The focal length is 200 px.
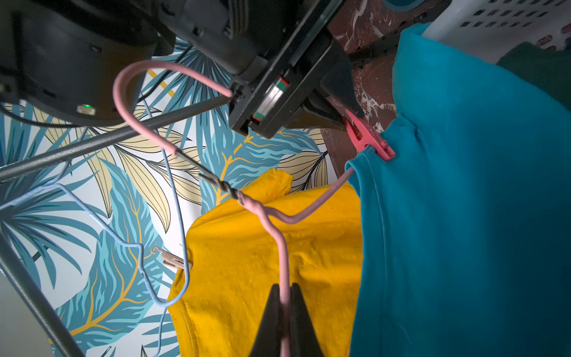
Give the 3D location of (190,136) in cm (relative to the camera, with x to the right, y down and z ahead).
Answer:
(-29.9, -12.1, 63.4)

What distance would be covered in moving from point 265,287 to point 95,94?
33.5cm

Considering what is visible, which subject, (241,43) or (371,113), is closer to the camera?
(241,43)

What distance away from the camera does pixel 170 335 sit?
23.84 inches

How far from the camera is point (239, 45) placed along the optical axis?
4.11 inches

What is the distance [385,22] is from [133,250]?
80.6cm

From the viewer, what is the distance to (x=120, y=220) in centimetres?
59.2

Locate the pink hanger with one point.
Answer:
(283, 253)

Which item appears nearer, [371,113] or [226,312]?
[226,312]

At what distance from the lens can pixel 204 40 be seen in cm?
10.2

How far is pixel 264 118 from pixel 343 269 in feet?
1.069

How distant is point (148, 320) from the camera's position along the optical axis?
1.958ft

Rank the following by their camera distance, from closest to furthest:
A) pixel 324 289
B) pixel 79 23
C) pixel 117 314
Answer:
pixel 79 23 → pixel 324 289 → pixel 117 314

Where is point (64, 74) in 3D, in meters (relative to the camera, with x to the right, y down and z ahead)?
(-0.109, -0.048, 0.099)

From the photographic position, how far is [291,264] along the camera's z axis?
1.220 ft

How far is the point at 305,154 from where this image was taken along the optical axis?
0.699m

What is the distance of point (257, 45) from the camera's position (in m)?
0.106

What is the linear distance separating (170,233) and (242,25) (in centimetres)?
65.8
